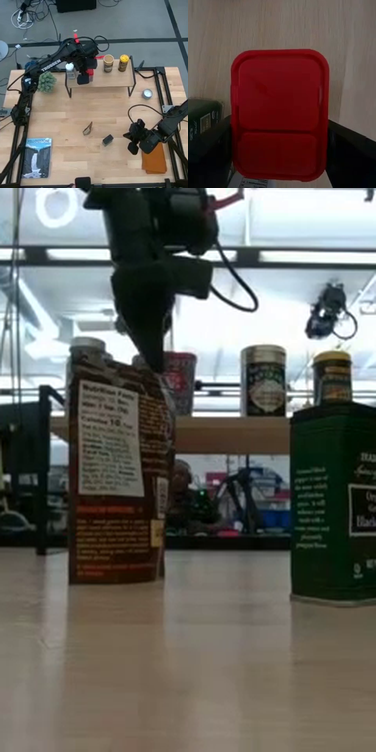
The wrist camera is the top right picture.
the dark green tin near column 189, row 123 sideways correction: 53 mm to the left
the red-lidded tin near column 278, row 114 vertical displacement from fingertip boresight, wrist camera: 18 mm up
